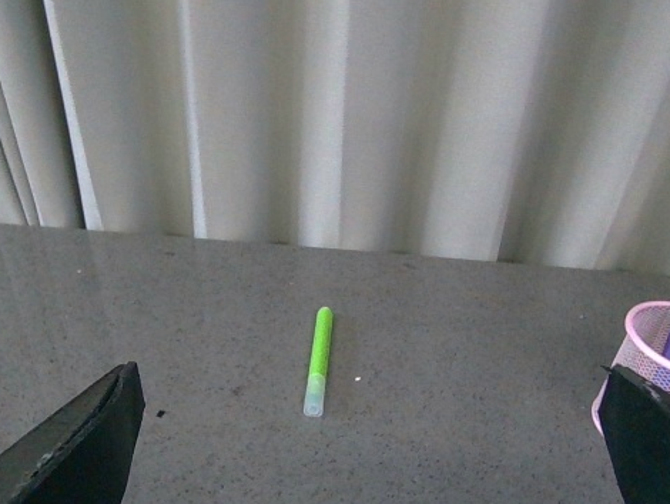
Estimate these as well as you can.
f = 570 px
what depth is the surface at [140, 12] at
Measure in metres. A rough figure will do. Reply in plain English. Looking through the camera, the surface at [140, 12] is about 0.59 m away.
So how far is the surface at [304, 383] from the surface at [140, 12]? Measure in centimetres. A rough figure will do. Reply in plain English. The vector from the surface at [304, 383] to the surface at [140, 12] has a length of 41 cm.
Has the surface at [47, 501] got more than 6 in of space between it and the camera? no
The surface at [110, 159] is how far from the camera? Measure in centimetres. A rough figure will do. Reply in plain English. The distance from the camera to the surface at [110, 159] is 65 cm.
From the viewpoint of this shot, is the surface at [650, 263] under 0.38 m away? no
